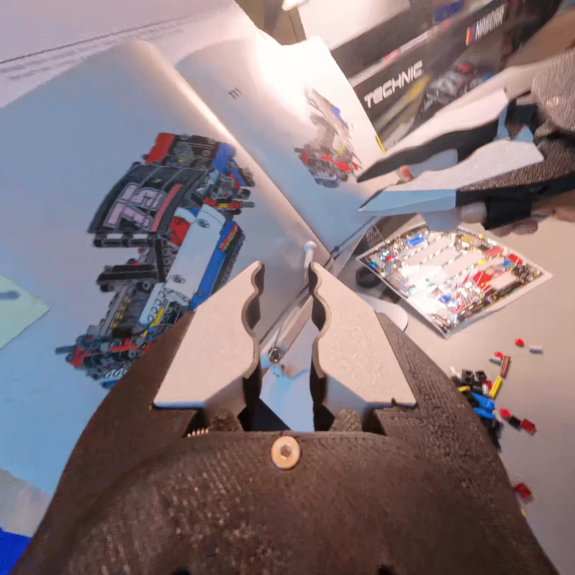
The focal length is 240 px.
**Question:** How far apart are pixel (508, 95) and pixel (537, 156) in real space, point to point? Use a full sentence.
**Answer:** Between pixel (508, 95) and pixel (537, 156), the distance is 57mm.

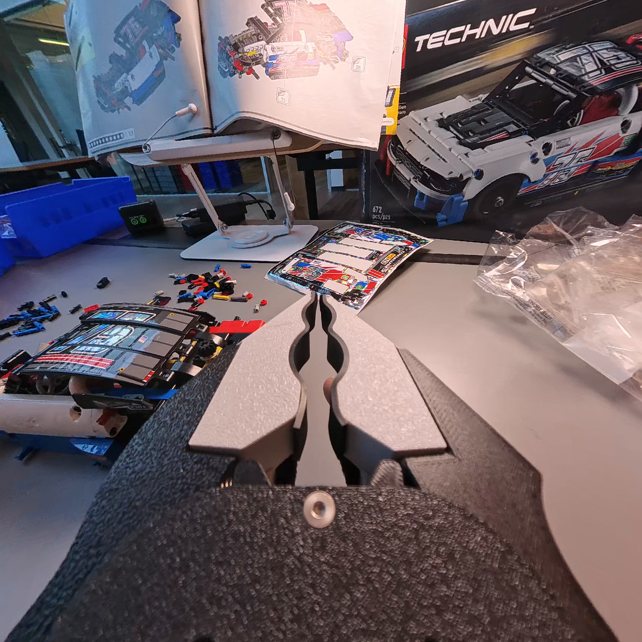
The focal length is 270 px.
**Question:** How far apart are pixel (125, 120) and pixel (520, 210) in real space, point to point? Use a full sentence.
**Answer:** Between pixel (125, 120) and pixel (520, 210), the distance is 565mm.

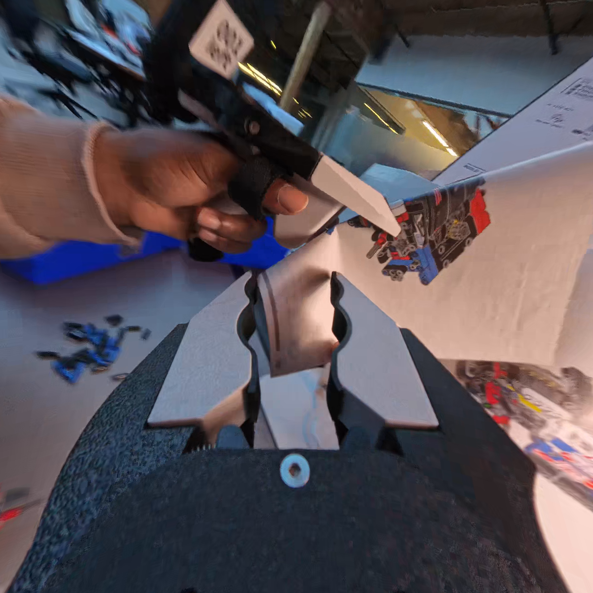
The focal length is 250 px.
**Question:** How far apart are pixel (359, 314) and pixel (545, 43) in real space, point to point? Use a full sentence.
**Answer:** Between pixel (359, 314) and pixel (545, 43), the distance is 4909mm.

